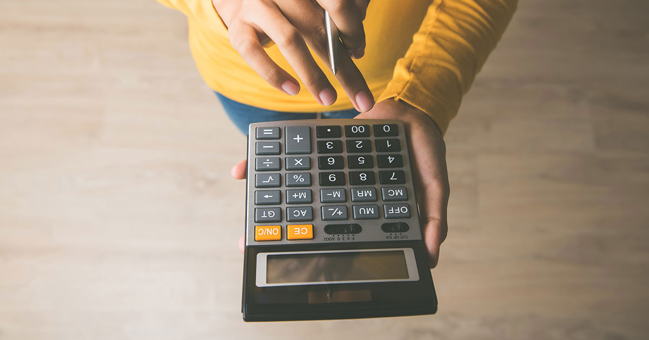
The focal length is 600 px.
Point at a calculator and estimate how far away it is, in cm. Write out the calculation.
Location: (333, 222)
Edges: (309, 121), (352, 318)
Size in the image = sqrt((352 - 309)**2 + (318 - 121)**2) = 202 px
Physical size ~ 18.2 cm
Depth = focal length * physical size / size in the image = 600 * 18.2 / 202 = 54.1 cm
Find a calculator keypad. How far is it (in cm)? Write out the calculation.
Location: (330, 182)
Edges: (249, 177), (412, 186)
Size in the image = sqrt((412 - 249)**2 + (186 - 177)**2) = 163 px
Physical size ~ 15.4 cm
Depth = focal length * physical size / size in the image = 600 * 15.4 / 163 = 56.7 cm
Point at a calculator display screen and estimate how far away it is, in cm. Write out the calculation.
Location: (337, 266)
Edges: (266, 269), (405, 265)
Size in the image = sqrt((405 - 266)**2 + (269 - 265)**2) = 139 px
Physical size ~ 12.1 cm
Depth = focal length * physical size / size in the image = 600 * 12.1 / 139 = 52.2 cm
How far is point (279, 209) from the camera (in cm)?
54.4
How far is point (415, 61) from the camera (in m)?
0.59
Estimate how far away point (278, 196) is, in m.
0.55
